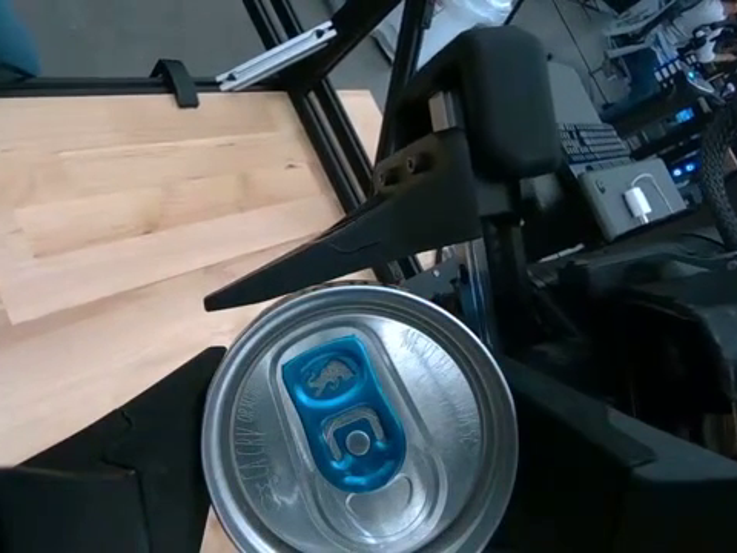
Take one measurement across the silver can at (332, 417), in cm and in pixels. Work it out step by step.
Actual span ≈ 4.9 cm
Endpoints: (204, 419), (514, 416)
Span in pixels = sqrt((514 - 204)^2 + (419 - 416)^2) = 310 px
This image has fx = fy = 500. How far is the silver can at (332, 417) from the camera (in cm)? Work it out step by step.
Distance = focal length * actual span / span in pixels = 500 * 4.9 / 310 = 7.9 cm
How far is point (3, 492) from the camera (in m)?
0.04
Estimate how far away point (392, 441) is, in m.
0.08
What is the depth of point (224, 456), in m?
0.08
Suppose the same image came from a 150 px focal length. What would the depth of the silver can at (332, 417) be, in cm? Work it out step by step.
Distance = focal length * actual span / span in pixels = 150 * 4.9 / 310 = 2.4 cm
